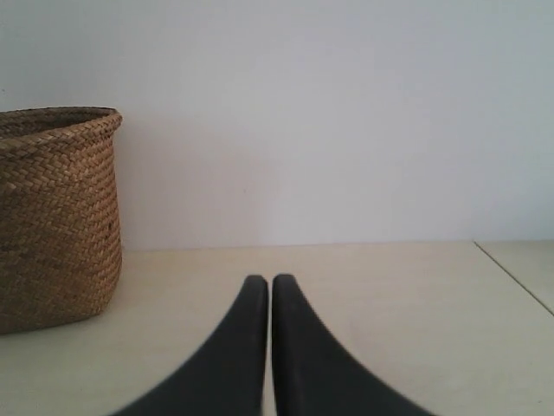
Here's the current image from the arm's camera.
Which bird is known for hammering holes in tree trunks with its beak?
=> The woodpecker
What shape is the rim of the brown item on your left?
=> Its rim is rounded.
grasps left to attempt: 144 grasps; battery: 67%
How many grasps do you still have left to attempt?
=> I have 144 grasps left to attempt.
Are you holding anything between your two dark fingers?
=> No, there is nothing between my fingers.
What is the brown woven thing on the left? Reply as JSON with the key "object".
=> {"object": "basket"}
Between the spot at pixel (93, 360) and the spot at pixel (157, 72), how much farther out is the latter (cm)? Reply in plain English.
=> By about 13.4 cm.
